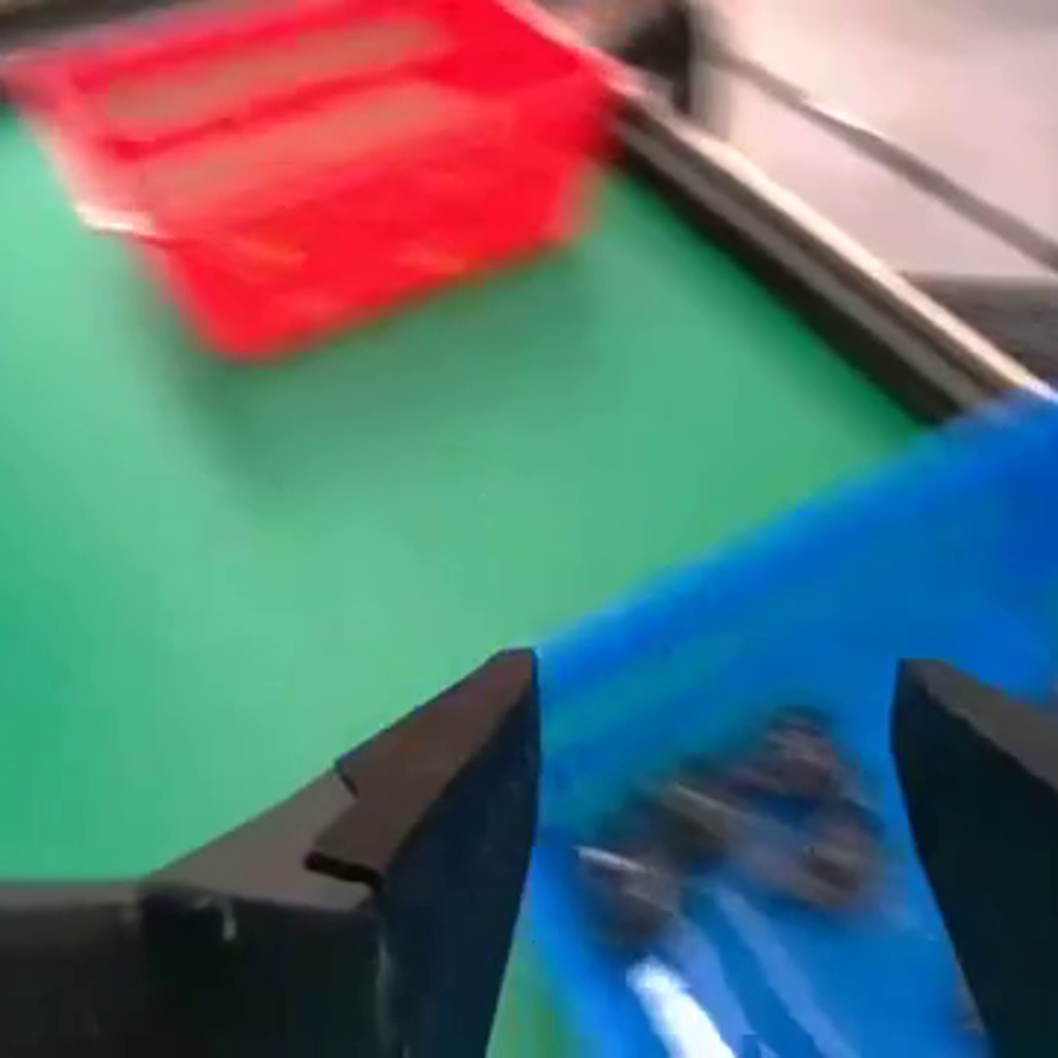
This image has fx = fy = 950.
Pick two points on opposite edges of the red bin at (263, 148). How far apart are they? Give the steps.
Actual span ≈ 15.1 cm
Opposite edges: (91, 218), (605, 81)
Apparent span = √((605 − 91)² + (218 − 81)²) = 532 px
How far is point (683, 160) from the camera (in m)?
0.341
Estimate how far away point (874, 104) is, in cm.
212.7
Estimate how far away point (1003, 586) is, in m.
0.231
